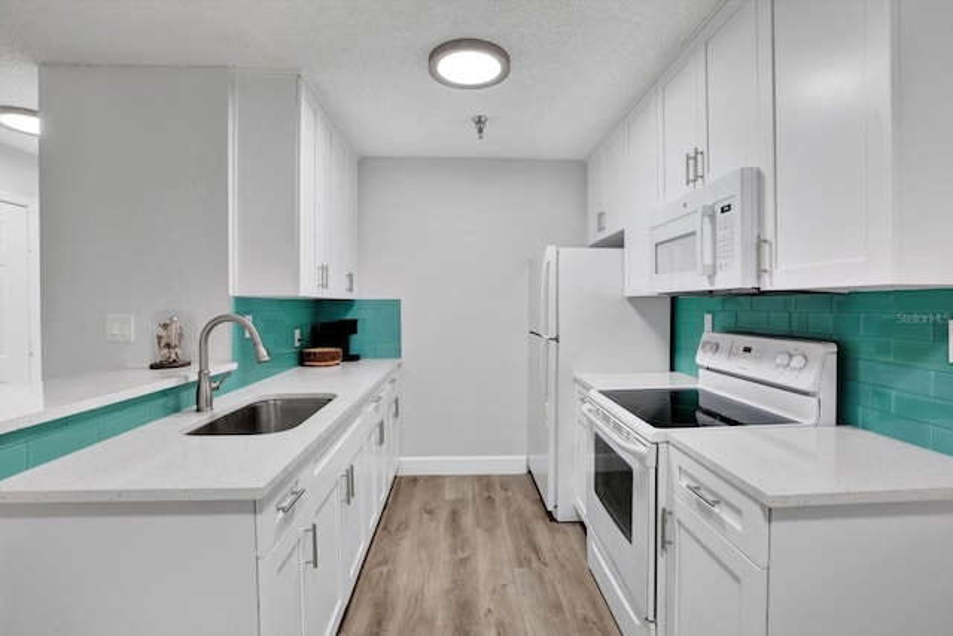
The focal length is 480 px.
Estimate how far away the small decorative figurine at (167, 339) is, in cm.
207.4
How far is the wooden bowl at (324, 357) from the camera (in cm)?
313.4
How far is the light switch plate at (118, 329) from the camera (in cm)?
212.7
